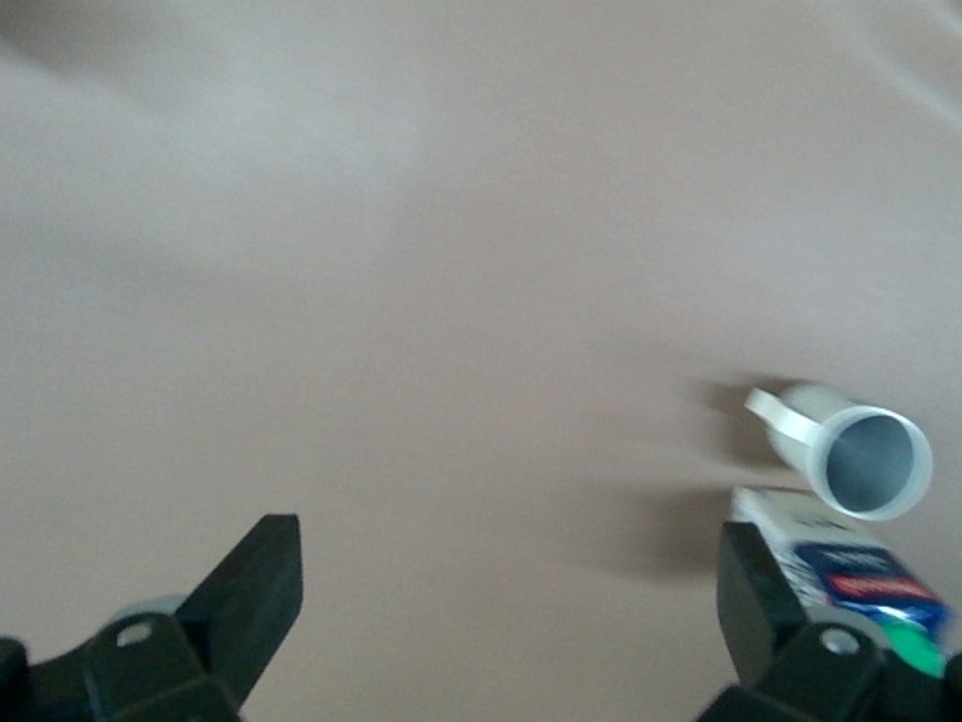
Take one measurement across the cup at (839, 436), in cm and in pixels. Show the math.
Real span ≈ 7.2 cm
Endpoints: (813, 490), (857, 402)
Span in the image = sqrt((857 - 813)^2 + (490 - 402)^2) = 98 px
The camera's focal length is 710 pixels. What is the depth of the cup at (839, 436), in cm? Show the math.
Distance from the camera = focal length * real span / span in the image = 710 * 7.2 / 98 = 52.2 cm
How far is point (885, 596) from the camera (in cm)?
43.3
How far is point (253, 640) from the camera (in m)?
0.128
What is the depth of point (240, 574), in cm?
12.3
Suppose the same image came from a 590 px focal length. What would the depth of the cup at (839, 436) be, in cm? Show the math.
Distance from the camera = focal length * real span / span in the image = 590 * 7.2 / 98 = 43.3 cm
